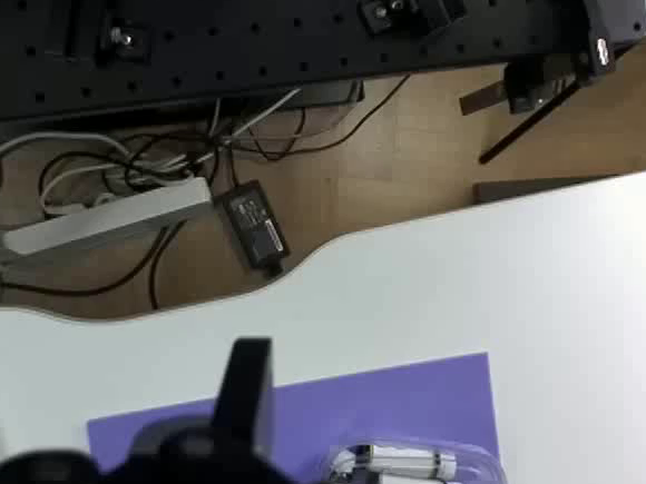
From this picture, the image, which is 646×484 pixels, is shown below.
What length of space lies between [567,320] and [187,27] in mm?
388

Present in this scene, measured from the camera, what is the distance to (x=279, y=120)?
4.622 ft

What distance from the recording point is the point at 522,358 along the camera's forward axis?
681 mm

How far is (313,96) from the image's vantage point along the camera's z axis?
4.512ft

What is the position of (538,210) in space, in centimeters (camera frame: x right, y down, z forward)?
(18.0, -2.6, 68.0)

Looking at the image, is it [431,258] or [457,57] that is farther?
[431,258]

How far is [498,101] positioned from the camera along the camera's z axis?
74.7 centimetres

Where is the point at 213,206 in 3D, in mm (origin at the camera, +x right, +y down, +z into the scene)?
(-179, -58, 1346)

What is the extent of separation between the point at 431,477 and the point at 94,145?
0.86 metres

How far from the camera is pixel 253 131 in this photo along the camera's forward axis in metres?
1.40

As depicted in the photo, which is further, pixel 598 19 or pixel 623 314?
pixel 623 314

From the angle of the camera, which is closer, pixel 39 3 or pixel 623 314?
pixel 39 3

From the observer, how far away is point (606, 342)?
2.291 feet

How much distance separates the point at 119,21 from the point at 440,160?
3.249ft

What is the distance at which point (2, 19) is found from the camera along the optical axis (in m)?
0.55

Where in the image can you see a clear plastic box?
(483, 478)

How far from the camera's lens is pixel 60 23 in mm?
543

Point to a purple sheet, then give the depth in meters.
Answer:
(395, 399), 0.658 meters

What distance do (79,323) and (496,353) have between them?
0.33 m
